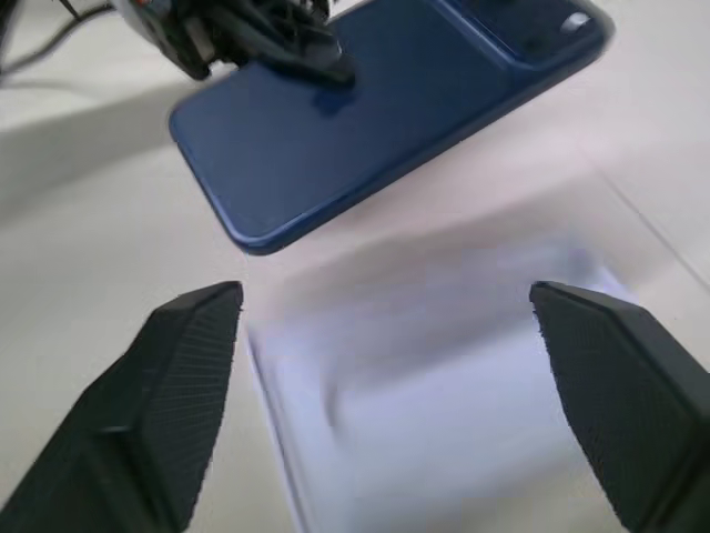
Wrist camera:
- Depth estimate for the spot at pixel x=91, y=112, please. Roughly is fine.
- roughly 30 cm
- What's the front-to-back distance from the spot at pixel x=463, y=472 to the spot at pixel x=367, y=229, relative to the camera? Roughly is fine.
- roughly 8 cm
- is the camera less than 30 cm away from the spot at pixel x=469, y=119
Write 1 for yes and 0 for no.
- 1
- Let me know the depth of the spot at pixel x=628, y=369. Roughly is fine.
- roughly 7 cm
